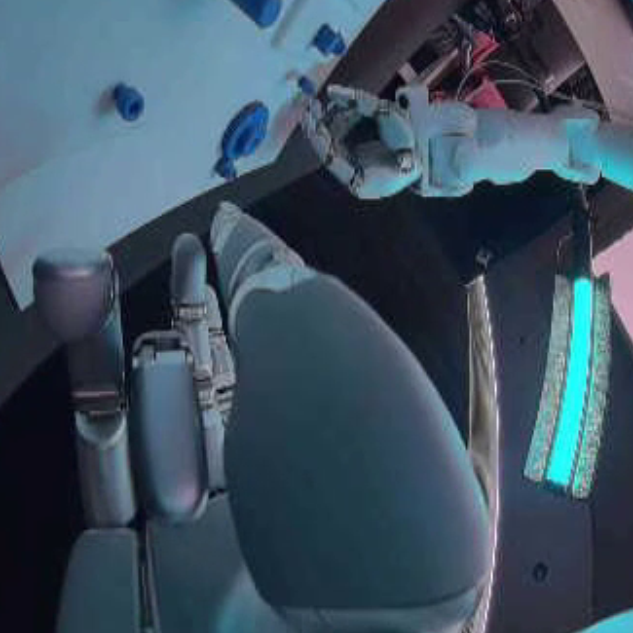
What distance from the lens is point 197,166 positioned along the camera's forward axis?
23.1cm

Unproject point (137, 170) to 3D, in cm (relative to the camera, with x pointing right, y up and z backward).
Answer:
(-13.0, 9.1, -15.6)

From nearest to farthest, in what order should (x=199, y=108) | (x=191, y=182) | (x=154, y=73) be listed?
(x=154, y=73) → (x=199, y=108) → (x=191, y=182)

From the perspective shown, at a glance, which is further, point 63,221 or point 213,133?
point 213,133

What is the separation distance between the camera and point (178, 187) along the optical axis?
22.9 cm

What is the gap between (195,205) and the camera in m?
0.31

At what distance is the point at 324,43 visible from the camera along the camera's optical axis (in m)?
0.20

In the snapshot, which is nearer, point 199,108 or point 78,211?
point 78,211

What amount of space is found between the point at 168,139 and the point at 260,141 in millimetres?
118

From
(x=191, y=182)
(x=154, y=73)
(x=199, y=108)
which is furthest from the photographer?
(x=191, y=182)

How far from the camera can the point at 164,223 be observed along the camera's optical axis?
0.877ft

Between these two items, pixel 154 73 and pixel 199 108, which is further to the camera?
pixel 199 108

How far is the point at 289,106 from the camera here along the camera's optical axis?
0.971 ft

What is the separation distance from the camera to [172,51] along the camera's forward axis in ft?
0.35

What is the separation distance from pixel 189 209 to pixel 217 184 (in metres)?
0.04

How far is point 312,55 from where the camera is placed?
233 mm

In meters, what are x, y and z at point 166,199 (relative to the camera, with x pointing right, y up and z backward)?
(-0.146, 0.096, -0.224)

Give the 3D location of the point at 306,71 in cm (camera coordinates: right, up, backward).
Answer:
(-0.4, 22.6, -25.5)

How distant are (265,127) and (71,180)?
7.96 inches

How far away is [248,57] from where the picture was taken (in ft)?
0.54

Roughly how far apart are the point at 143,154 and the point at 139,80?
0.187 ft

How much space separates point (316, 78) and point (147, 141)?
24.1 centimetres

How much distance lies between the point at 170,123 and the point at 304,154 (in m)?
0.43
